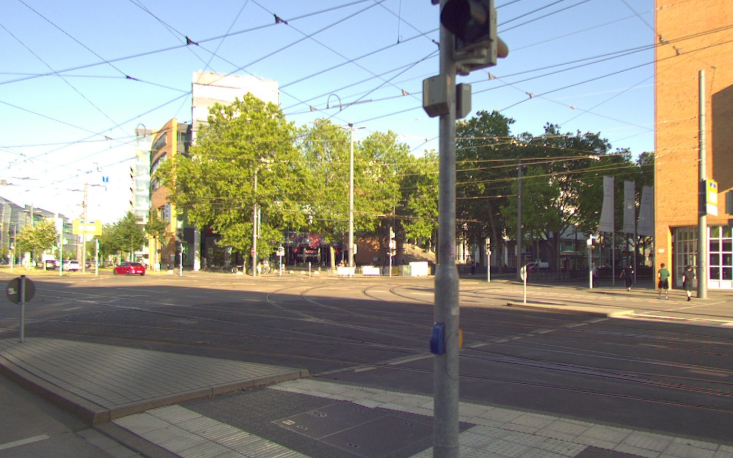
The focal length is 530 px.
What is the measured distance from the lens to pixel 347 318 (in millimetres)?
13553

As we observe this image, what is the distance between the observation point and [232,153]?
185ft

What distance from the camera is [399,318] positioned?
13533mm

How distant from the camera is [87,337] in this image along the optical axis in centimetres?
989

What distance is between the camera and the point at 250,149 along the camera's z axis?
57.5 m

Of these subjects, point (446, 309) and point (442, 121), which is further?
point (446, 309)

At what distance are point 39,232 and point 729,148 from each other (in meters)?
68.4

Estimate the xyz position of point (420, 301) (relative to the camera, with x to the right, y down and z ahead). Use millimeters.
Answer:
(2094, 2733, 20163)

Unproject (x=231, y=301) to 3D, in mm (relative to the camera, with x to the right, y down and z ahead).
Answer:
(-5144, 2675, 20124)

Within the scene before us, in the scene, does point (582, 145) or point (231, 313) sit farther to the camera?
point (582, 145)

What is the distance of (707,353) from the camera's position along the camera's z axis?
26.8 ft

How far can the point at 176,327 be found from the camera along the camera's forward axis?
11.3 metres

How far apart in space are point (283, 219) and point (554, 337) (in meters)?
54.3

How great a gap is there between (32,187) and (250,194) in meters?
28.8

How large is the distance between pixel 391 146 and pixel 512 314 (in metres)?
64.8

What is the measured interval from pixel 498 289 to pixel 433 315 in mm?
21627

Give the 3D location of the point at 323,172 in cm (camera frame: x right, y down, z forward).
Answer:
(-547, -707, 6863)

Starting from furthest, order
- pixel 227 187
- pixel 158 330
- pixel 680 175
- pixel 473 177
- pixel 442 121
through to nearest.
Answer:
pixel 227 187, pixel 473 177, pixel 680 175, pixel 158 330, pixel 442 121

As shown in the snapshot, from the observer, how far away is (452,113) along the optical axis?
3.31 m

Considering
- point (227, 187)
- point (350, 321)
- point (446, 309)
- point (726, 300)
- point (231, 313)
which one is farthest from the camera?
point (227, 187)

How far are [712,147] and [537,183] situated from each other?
17.1 m

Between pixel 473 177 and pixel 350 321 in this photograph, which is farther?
pixel 473 177

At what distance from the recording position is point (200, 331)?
10815 mm
